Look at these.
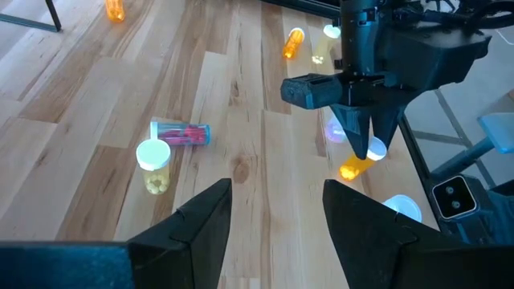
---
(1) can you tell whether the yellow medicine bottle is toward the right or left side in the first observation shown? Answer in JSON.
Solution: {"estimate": "left"}
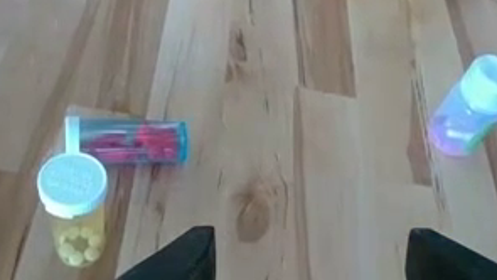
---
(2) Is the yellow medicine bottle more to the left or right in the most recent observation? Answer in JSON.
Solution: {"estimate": "left"}
